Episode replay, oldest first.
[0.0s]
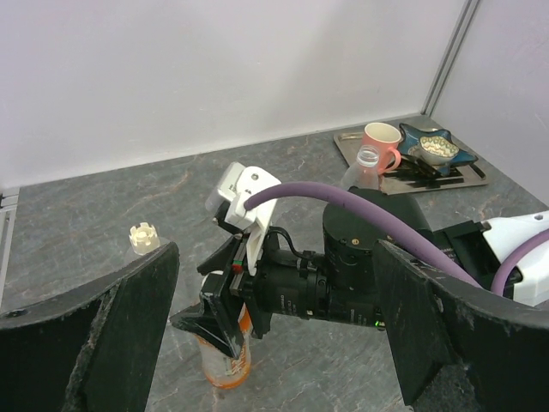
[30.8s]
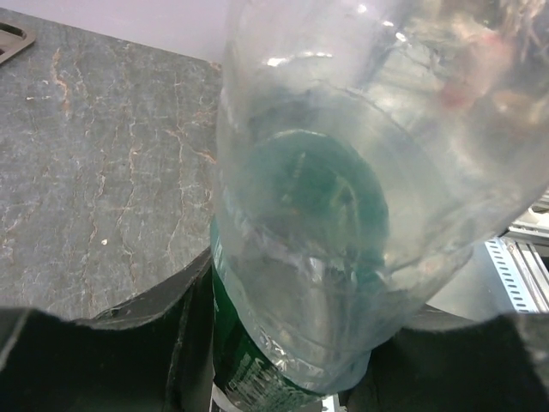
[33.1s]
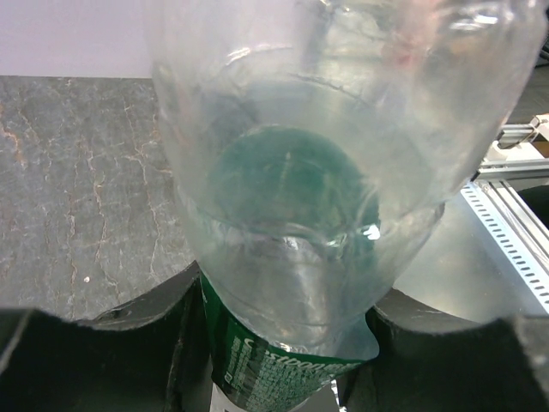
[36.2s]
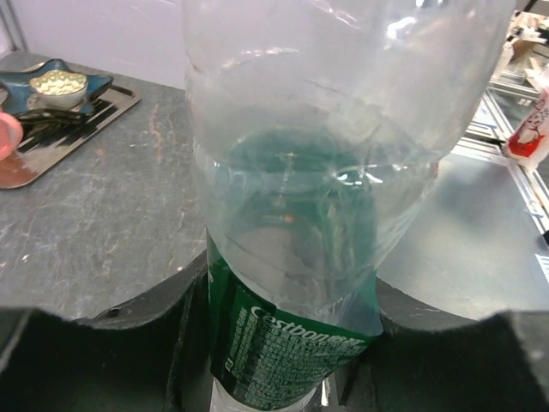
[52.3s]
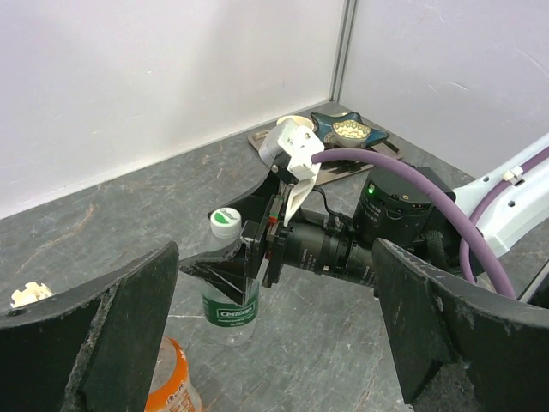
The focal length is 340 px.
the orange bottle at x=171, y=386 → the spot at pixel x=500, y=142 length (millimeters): 838
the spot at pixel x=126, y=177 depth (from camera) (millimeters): 747
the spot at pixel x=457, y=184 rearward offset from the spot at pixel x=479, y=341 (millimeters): 724
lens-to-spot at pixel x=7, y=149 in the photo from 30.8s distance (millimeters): 448
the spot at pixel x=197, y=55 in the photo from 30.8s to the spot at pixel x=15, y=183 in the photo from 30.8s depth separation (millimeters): 305
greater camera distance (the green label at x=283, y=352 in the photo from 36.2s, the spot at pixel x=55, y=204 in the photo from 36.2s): spot at pixel x=55, y=204 in the photo from 36.2s
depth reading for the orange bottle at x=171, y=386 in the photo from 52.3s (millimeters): 288
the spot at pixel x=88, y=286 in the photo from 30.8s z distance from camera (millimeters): 376
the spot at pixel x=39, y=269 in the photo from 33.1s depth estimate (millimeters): 414
